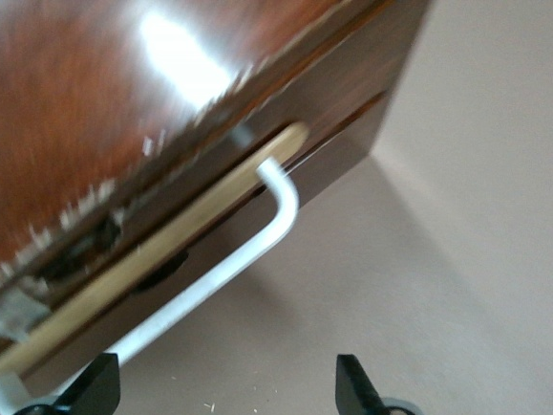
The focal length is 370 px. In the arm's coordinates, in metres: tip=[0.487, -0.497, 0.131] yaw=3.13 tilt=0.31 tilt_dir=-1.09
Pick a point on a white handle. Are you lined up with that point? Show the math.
White handle: pixel (186, 301)
Where the gripper would land: (265, 341)
Gap right in the picture ≈ -0.015 m
Gap up in the picture ≈ 0.032 m
Picture right, in the arm's axes = (cos(yaw), sin(yaw)) = (cos(3.13), sin(3.13)) = (-1.000, 0.012)
Picture up, in the arm's axes = (-sin(yaw), cos(yaw)) = (-0.012, -1.000)
Move = gap right × picture right + gap up × picture up = -0.015 × (-1.000, 0.012) + 0.032 × (-0.012, -1.000) = (0.015, -0.032) m
Goal = tip + move = (0.487, -0.497) + (0.015, -0.032) = (0.502, -0.529) m
Length of the move = √(0.015² + (-0.032)²) = 0.035 m
Lined up (within 0.02 m)? 0.035 ≥ 0.02, so no
